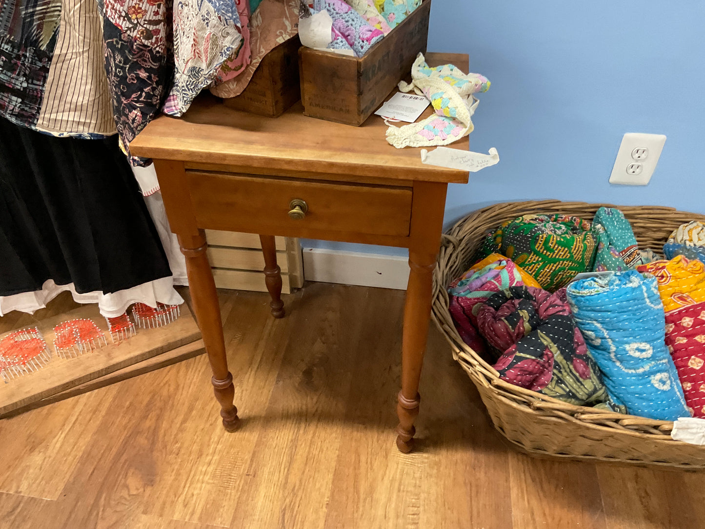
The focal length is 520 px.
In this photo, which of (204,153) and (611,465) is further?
(611,465)

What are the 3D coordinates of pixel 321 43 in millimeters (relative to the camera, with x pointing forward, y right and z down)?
(739, -44, -311)

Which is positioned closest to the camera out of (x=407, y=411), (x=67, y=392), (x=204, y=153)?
(x=204, y=153)

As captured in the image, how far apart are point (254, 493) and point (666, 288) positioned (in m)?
0.90

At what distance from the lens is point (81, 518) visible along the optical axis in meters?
0.98

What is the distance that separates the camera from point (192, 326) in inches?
51.2

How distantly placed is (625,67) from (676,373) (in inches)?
24.1

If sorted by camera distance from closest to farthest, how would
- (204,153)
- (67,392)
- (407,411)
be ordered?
(204,153), (407,411), (67,392)

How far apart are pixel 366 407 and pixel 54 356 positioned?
740 millimetres

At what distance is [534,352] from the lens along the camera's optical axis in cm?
93

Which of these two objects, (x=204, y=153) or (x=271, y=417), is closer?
(x=204, y=153)

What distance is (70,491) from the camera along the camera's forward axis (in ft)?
3.35

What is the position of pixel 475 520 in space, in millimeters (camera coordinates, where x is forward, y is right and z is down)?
(974, 229, 475)

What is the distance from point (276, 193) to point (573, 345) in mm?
597

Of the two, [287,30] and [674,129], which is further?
[674,129]

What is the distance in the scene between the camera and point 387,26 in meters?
0.83

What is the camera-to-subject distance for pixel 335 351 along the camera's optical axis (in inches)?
50.5

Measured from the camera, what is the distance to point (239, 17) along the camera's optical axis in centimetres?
71

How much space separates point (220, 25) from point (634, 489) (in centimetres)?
109

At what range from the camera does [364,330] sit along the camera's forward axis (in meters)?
1.33

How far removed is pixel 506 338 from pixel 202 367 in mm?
707

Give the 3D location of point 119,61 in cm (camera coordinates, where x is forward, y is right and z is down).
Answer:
(78, -35, -30)

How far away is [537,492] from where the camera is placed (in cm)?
101
